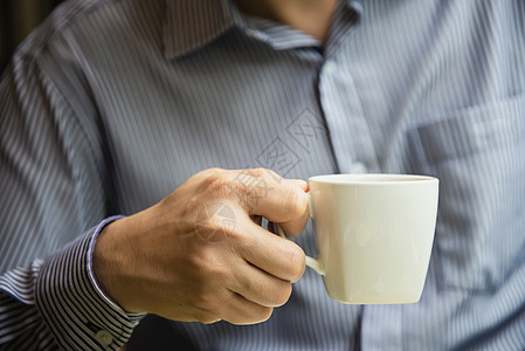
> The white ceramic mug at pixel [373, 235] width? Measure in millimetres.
80mm.
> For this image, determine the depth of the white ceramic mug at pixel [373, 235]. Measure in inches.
18.2in.
